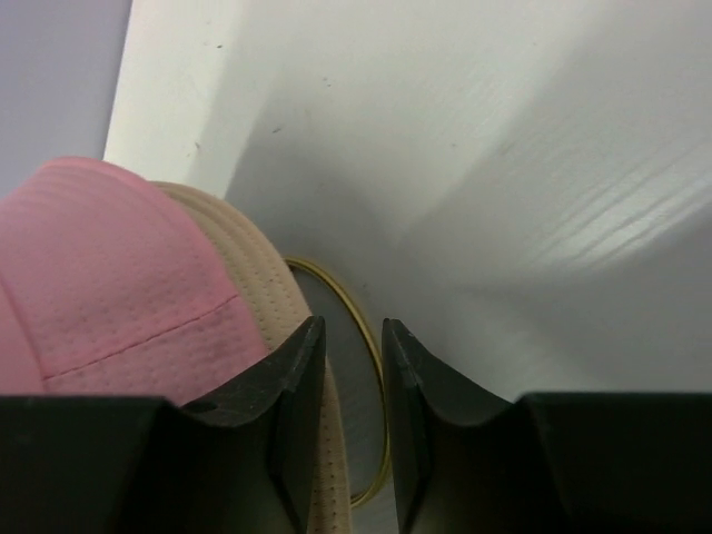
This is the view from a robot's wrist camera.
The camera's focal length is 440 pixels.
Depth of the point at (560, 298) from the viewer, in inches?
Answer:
5.4 inches
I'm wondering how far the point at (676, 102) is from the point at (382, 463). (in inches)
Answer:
6.8 inches
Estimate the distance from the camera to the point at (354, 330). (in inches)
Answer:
8.1 inches
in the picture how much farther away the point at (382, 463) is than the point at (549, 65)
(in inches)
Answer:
2.7 inches
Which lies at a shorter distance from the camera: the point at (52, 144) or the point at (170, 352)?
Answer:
the point at (170, 352)
